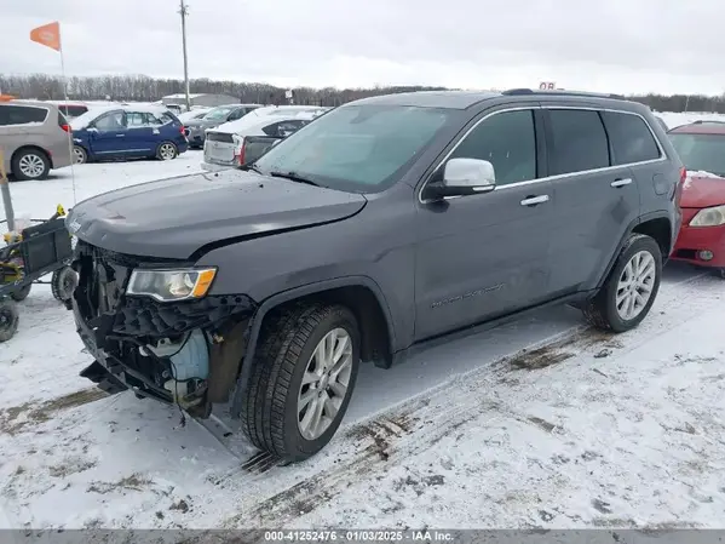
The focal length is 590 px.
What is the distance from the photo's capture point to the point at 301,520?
2.69 metres

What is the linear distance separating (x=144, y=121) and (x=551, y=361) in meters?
15.1

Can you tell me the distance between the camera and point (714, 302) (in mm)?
5832

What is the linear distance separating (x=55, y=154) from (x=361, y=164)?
36.2ft

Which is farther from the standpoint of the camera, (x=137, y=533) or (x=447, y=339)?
(x=447, y=339)

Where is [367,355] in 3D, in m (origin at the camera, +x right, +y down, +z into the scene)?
(0.03, 0.48, 3.38)

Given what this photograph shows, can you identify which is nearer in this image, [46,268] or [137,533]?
[137,533]

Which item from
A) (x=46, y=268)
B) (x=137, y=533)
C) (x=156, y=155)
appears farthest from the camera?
(x=156, y=155)

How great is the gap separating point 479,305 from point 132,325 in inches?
81.9

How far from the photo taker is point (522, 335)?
487 centimetres

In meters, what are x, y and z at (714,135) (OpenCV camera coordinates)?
(4.74, -1.84, 7.91)

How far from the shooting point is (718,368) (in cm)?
430

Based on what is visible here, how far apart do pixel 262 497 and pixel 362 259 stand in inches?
49.5

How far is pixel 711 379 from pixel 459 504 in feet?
7.92

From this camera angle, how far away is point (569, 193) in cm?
414

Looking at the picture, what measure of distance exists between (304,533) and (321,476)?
1.33 feet

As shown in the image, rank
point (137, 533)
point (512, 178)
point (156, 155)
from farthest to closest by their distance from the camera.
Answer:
point (156, 155)
point (512, 178)
point (137, 533)

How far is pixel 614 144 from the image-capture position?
4615 millimetres

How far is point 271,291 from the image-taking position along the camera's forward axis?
2698 mm

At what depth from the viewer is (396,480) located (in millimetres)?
2961

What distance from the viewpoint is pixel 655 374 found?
418 cm

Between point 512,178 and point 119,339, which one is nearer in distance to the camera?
point 119,339

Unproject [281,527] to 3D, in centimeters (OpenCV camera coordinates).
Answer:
(-36, 115, 265)
